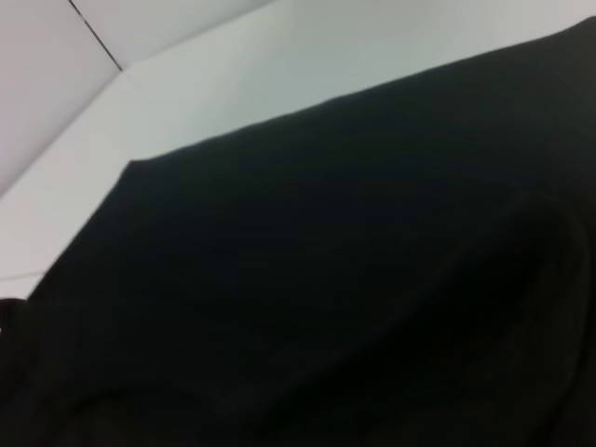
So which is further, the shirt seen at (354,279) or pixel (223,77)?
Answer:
Pixel (223,77).
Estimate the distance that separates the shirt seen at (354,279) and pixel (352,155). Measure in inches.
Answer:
approx 5.8 in
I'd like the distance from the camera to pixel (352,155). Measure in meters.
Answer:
Depth: 0.472 m.
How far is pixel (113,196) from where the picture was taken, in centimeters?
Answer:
Roughly 64.8 cm from the viewpoint.
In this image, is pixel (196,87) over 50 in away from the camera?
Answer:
no
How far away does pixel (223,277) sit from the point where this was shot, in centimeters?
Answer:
Depth: 43.2 cm.
